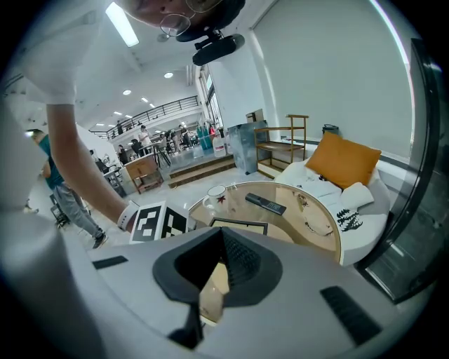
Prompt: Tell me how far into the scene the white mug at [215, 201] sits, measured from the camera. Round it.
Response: About 40 centimeters from the camera.

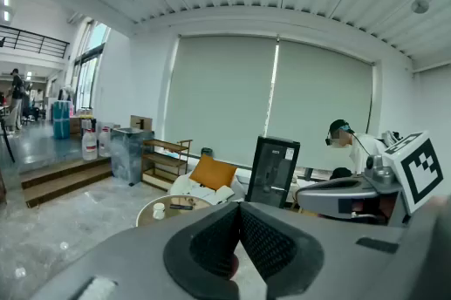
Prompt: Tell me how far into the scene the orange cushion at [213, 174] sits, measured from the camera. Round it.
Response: About 169 centimeters from the camera.

